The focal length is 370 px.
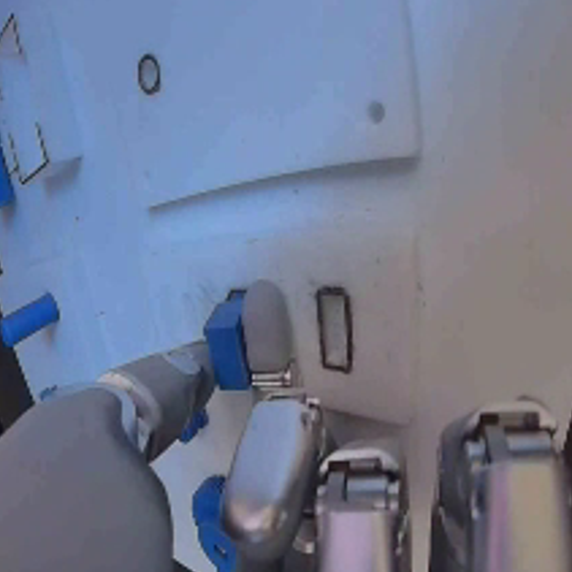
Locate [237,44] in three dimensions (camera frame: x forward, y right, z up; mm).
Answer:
(114, -13, 63)

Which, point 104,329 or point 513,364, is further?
point 104,329

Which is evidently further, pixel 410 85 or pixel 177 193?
pixel 177 193

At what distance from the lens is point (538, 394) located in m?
0.104

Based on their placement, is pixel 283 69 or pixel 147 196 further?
pixel 147 196

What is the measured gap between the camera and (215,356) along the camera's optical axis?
12.8 cm

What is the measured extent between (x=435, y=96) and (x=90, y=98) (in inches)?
5.60

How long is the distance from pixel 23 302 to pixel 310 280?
234mm

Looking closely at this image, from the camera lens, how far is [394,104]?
0.099 m

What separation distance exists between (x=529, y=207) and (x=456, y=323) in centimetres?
3.6

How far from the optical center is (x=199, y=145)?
0.130 meters

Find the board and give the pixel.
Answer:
[378, 1]

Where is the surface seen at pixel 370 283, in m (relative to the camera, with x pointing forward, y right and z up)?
(0.120, 0.027, 0.001)

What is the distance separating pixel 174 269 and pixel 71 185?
0.258 feet

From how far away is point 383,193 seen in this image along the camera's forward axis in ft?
0.368

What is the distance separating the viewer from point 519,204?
0.095 m

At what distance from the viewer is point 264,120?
117 millimetres

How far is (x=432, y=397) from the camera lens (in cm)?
12.1
